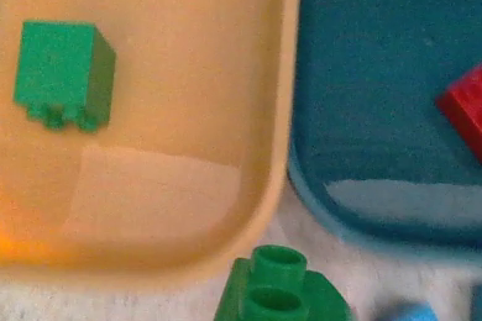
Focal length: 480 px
How wide must the gripper open to fit around the green brick at <66, 63>? [cm]
4.2cm
Estimate the distance from the camera to the green brick at <66, 63>. [cm]
20.8cm
Report the depth value at the orange-yellow container at <156, 199>. [cm]
23.5cm
